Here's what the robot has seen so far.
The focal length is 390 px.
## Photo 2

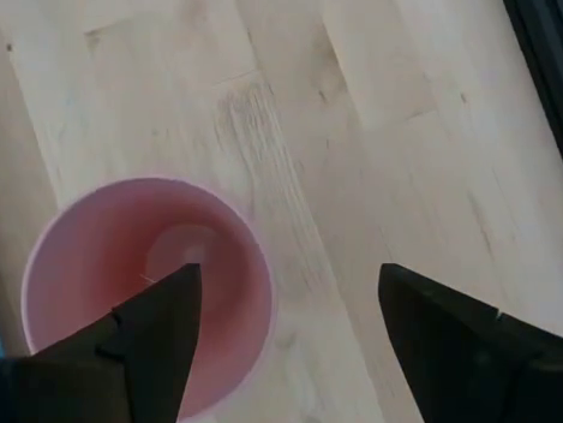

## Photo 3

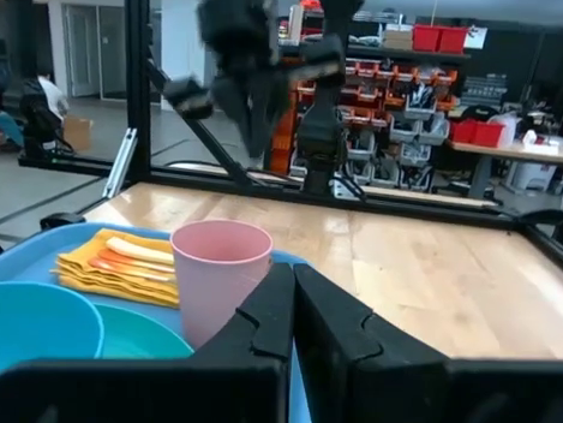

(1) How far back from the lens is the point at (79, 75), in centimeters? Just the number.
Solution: 476.9
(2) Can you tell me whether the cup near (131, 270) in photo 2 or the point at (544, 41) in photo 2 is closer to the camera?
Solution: cup near (131, 270) in photo 2
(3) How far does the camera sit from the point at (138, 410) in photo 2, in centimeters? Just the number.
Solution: 6.1
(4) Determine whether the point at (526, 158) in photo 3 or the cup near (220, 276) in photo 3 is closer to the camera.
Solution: cup near (220, 276) in photo 3
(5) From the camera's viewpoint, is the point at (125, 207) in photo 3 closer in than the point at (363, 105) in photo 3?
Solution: Yes
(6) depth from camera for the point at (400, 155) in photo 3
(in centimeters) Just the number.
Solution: 235.2
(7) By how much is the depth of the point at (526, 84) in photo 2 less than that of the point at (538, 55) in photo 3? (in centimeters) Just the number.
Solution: 339.5
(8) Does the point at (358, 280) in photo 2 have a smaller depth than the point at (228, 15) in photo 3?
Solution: Yes
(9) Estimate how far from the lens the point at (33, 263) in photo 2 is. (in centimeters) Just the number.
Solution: 11.5
